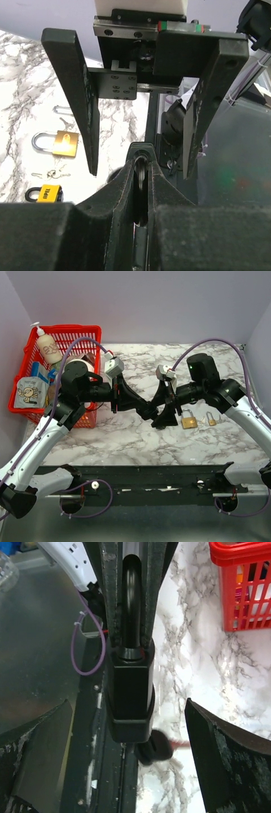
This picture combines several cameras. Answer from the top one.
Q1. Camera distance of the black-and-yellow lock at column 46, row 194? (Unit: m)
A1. 0.433 metres

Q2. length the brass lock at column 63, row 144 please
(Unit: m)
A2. 0.103 metres

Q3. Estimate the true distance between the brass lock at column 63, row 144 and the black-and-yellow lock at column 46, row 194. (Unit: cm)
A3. 13.0 centimetres

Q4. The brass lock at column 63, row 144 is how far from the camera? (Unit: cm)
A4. 52.1 centimetres

